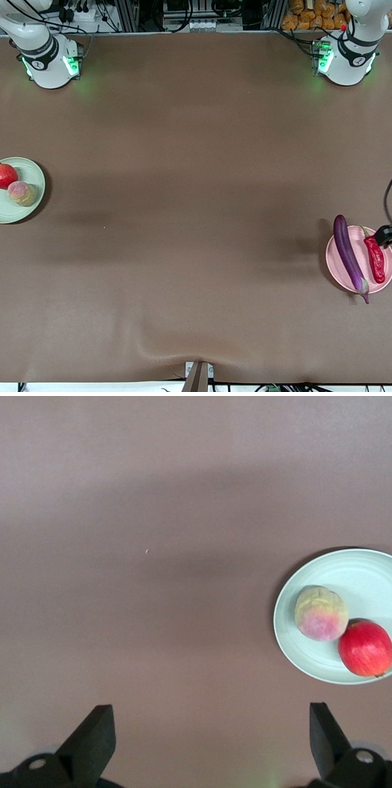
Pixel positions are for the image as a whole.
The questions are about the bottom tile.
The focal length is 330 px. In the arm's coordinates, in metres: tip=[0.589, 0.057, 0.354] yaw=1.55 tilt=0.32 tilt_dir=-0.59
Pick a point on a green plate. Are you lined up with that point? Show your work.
Green plate: pixel (386, 591)
Going straight down, the gripper lands at: (266, 539)
Gap right in the image ≈ 0.178 m
Gap up in the image ≈ -0.072 m
Image right, in the arm's axes = (cos(yaw), sin(yaw)) = (cos(1.55), sin(1.55)) = (0.021, 1.000)
Image up, in the arm's axes = (-sin(yaw), cos(yaw)) = (-1.000, 0.021)
Move = gap right × image right + gap up × image up = 0.178 × (0.021, 1.000) + (-0.072) × (-1.000, 0.021) = (0.076, 0.176) m
New position = tip + move = (0.589, 0.057) + (0.076, 0.176) = (0.665, 0.233) m
Distance to move = √(0.076² + 0.176²) = 0.192 m
Lined up (within 0.02 m)? 0.192 ≥ 0.02, so no
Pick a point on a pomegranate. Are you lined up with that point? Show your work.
Pomegranate: pixel (365, 647)
Going straight down, the gripper lands at: (266, 539)
Gap right in the image ≈ 0.146 m
Gap up in the image ≈ -0.136 m
Image right, in the arm's axes = (cos(yaw), sin(yaw)) = (cos(1.55), sin(1.55)) = (0.021, 1.000)
Image up, in the arm's axes = (-sin(yaw), cos(yaw)) = (-1.000, 0.021)
Move = gap right × image right + gap up × image up = 0.146 × (0.021, 1.000) + (-0.136) × (-1.000, 0.021) = (0.139, 0.143) m
New position = tip + move = (0.589, 0.057) + (0.139, 0.143) = (0.728, 0.200) m
Distance to move = √(0.139² + 0.143²) = 0.199 m
Lined up (within 0.02 m)? 0.199 ≥ 0.02, so no
